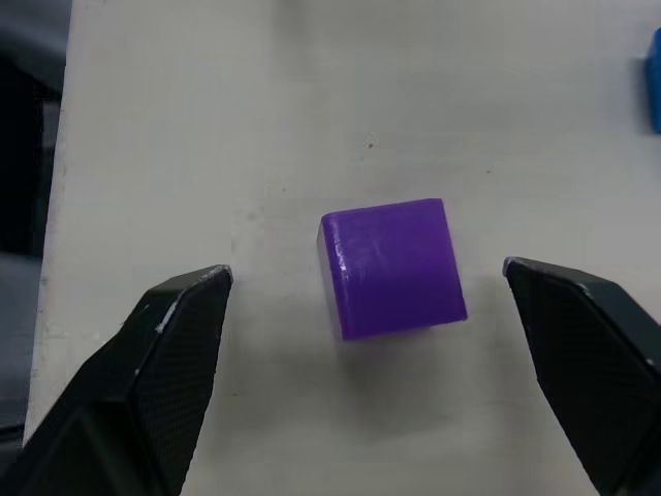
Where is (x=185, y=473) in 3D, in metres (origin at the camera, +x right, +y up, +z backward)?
(-0.026, -0.041, -0.073)

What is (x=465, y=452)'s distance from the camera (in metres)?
0.100

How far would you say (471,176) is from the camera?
120 mm

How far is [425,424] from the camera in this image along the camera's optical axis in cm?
10.2

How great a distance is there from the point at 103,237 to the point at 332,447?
8.1cm

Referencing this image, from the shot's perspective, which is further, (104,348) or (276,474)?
(276,474)

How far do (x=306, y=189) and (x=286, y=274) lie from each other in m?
0.025

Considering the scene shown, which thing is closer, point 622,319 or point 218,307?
point 622,319

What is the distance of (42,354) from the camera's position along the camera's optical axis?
0.101 m

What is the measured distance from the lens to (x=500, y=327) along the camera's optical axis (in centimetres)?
10.5

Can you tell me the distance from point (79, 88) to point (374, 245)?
0.100m

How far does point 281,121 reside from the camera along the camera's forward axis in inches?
4.72

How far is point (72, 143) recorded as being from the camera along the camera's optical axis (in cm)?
11.4

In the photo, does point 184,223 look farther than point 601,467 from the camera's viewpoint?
Yes

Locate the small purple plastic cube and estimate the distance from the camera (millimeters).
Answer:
(392, 269), 89 millimeters

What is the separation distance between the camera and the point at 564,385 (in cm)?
8.0

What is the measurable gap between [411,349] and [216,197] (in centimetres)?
6.7

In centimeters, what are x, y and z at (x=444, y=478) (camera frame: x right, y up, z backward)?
(2.8, -5.8, -9.9)
